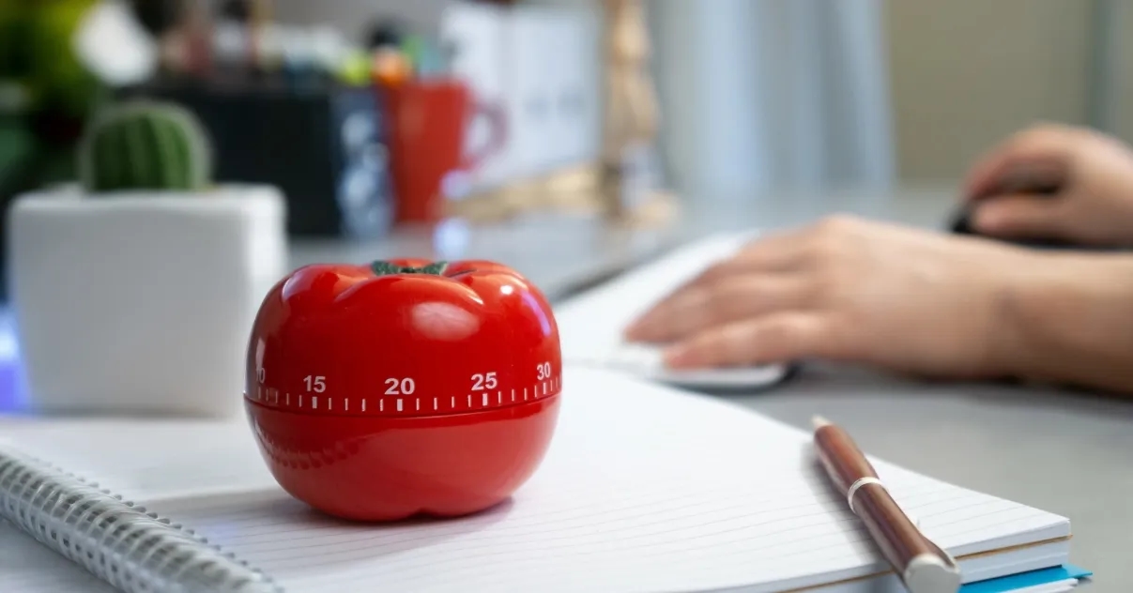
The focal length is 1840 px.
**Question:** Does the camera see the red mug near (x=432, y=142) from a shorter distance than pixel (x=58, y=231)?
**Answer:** nope

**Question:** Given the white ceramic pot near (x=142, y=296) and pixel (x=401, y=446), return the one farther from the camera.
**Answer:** Of the white ceramic pot near (x=142, y=296) and pixel (x=401, y=446), the one sitting further away is the white ceramic pot near (x=142, y=296).

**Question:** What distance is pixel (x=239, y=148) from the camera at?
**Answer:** In camera coordinates, pixel (x=239, y=148) has a depth of 1054mm.

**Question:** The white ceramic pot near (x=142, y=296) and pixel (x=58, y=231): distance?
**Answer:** Taking depth into account, the white ceramic pot near (x=142, y=296) and pixel (x=58, y=231) are 38mm apart.

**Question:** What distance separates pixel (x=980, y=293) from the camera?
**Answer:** From the look of it, pixel (x=980, y=293) is 727mm from the camera.

